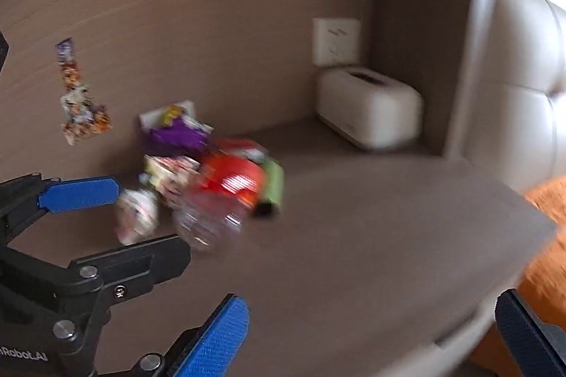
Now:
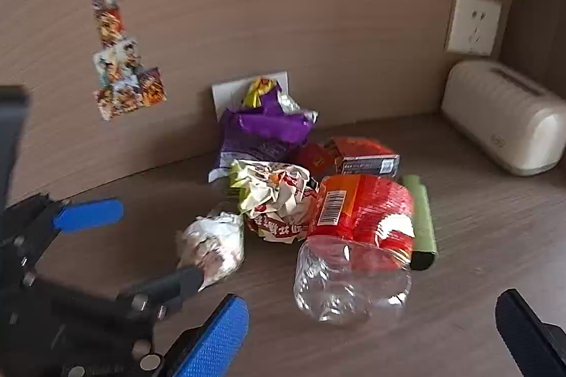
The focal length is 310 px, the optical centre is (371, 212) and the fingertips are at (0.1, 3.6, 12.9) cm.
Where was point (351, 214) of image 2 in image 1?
[213, 179]
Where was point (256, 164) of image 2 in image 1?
[164, 159]
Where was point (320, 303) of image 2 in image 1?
[193, 237]
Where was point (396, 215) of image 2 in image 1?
[242, 177]
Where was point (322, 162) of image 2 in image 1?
[209, 157]
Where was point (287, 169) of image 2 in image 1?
[182, 160]
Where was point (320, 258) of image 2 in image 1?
[193, 209]
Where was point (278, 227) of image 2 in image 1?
[178, 198]
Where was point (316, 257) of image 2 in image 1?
[191, 208]
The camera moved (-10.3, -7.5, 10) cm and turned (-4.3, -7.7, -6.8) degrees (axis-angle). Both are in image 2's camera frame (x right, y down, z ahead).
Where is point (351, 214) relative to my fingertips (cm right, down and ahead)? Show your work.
Same point in image 1: (213, 179)
Lens distortion: too large to triangulate
Depth by eye ≈ 19.9 cm
Right of the camera = (x - centre x) · depth / focal length = (351 - 371) · 19.9 / 310 = -1.3 cm
Down from the camera = (y - centre y) · depth / focal length = (214 - 212) · 19.9 / 310 = 0.1 cm
Offset = (right, down, depth) - fingertips = (-1.3, 0.1, 19.9) - (0.1, 3.6, 12.9) = (-1.4, -3.5, 7.0) cm
Between the fingers? no
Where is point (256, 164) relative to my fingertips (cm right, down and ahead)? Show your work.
Same point in image 1: (164, 159)
Lens distortion: too large to triangulate
Depth by eye ≈ 22.0 cm
Right of the camera ≈ -8.7 cm
Down from the camera ≈ -3.6 cm
Offset = (right, down, depth) - fingertips = (-8.7, -3.6, 22.0) - (0.1, 3.6, 12.9) = (-8.8, -7.2, 9.1) cm
Between the fingers? no
